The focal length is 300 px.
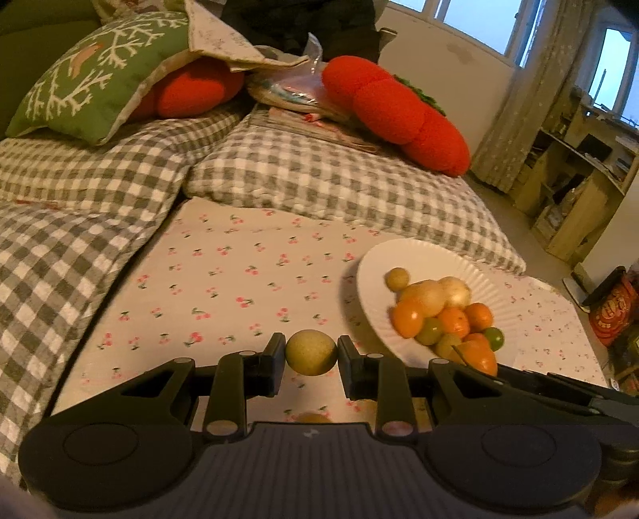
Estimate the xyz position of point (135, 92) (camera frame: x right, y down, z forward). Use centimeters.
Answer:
(-24.4, -25.3, 30.4)

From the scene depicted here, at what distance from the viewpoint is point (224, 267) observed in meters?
0.317

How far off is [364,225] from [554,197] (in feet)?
6.312

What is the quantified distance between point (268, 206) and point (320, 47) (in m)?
0.446

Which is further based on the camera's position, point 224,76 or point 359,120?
point 359,120

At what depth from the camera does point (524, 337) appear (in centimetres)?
35.6

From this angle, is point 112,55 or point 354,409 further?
point 112,55

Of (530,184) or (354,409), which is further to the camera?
(530,184)

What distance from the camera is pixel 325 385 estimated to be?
248 mm

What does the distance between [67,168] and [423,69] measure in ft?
7.446

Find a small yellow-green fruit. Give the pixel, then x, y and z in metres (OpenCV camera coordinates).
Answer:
(311, 351), at (0.000, 0.037, 0.137)

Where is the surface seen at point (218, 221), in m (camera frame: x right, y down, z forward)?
(-0.119, -0.067, 0.369)

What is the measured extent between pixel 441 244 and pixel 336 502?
0.462 meters

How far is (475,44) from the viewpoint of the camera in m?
1.457

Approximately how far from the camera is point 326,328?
0.291m

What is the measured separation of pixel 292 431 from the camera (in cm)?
6.0

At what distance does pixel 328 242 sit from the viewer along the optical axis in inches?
14.77

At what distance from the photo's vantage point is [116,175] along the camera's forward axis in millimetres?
297
